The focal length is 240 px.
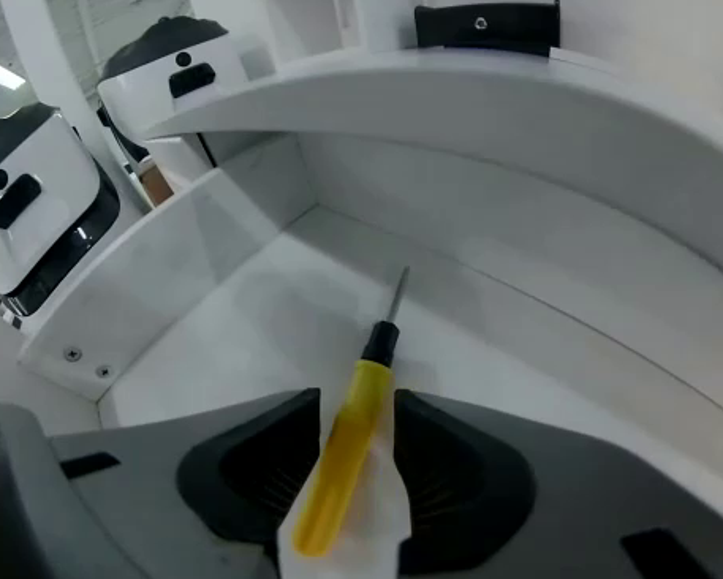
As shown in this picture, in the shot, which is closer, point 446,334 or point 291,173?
point 446,334

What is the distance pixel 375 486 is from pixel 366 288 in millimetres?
115

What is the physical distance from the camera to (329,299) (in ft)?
0.53

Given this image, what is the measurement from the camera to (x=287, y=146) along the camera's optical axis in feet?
0.59

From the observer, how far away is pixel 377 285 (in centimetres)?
16.2

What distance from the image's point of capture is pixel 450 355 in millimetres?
126

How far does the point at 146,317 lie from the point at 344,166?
0.647 feet

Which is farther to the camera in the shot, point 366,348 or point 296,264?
point 296,264

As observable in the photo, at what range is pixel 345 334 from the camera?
0.473 ft

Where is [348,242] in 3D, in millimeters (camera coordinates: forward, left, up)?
(191, 10, 38)

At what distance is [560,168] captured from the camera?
3.0 centimetres

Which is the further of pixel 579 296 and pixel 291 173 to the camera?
pixel 291 173

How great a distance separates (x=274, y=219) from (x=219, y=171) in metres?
0.07

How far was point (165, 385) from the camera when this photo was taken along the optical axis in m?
0.14

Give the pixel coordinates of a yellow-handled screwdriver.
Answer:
(345, 451)

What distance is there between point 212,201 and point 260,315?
0.10 metres

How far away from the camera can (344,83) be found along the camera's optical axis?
0.144 ft

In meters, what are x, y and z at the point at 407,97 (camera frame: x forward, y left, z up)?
(0.039, -0.009, 0.038)
